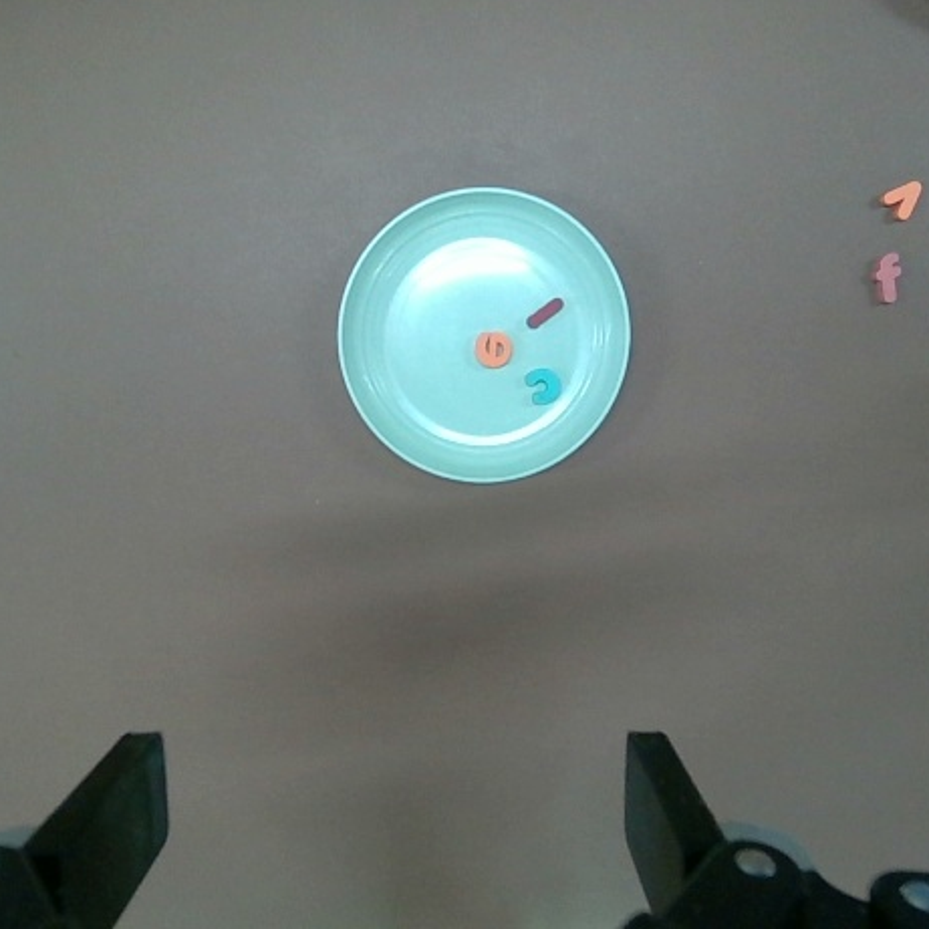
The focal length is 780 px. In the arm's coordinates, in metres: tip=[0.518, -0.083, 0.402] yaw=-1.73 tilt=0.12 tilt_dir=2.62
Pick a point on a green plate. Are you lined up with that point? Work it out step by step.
Green plate: at (402, 385)
Where the gripper would land: (456, 431)
Offset right in the picture ≈ -0.038 m
Offset up in the picture ≈ 0.033 m
Picture right, in the arm's axes = (cos(yaw), sin(yaw)) = (cos(-1.73), sin(-1.73)) = (-0.159, -0.987)
Picture up, in the arm's axes = (-sin(yaw), cos(yaw)) = (0.987, -0.159)
Move = offset right × picture right + offset up × picture up = -0.038 × (-0.159, -0.987) + 0.033 × (0.987, -0.159) = (0.039, 0.032) m
Goal = tip + move = (0.518, -0.083) + (0.039, 0.032) = (0.557, -0.051) m
Distance to move = √(0.039² + 0.032²) = 0.050 m
Lined up (within 0.02 m)? 0.050 ≥ 0.02, so no
